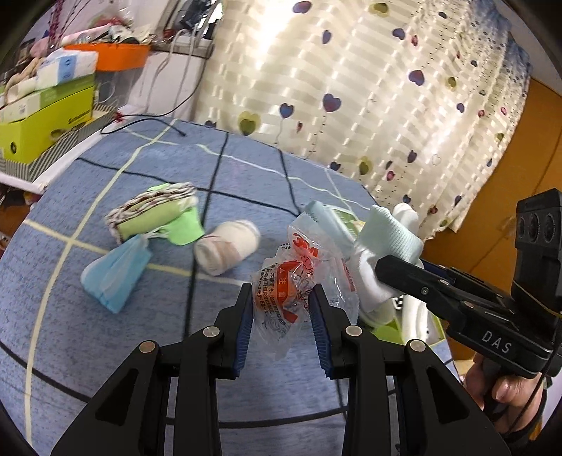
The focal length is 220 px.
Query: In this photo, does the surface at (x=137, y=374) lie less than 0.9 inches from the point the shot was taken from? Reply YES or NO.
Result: NO
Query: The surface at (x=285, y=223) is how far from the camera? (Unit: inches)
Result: 14.1 inches
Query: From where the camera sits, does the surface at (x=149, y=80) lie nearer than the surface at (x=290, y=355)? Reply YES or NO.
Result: NO
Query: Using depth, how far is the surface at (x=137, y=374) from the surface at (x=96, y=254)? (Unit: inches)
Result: 7.9 inches
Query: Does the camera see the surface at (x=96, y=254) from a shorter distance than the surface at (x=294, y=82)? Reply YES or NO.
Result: YES
